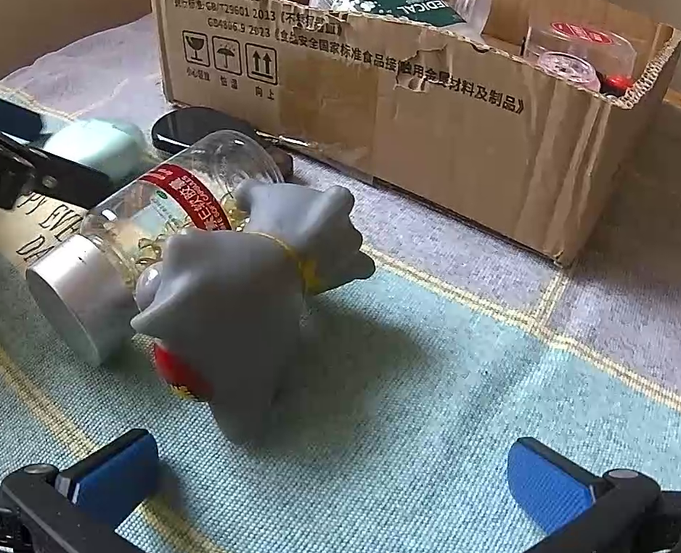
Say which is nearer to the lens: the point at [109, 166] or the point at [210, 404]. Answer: point at [210, 404]
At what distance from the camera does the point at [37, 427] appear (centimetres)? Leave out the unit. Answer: 15.1
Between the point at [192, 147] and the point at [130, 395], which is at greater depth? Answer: point at [192, 147]
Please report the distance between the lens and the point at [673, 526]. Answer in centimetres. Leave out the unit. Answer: 7.5
